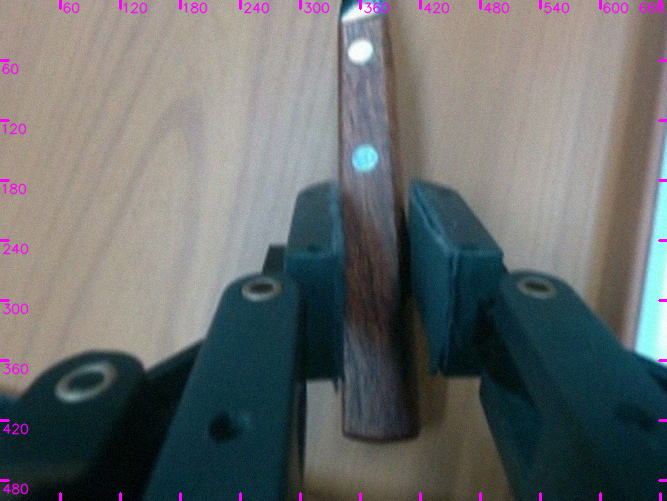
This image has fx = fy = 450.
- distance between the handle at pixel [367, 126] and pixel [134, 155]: 0.08 meters
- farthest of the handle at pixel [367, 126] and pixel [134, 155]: pixel [134, 155]
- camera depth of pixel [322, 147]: 0.12 meters
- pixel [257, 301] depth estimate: 0.07 meters
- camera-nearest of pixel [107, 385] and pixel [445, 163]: pixel [107, 385]
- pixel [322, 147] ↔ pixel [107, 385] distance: 0.08 meters
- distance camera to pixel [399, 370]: 0.09 meters
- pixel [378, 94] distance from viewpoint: 0.10 meters
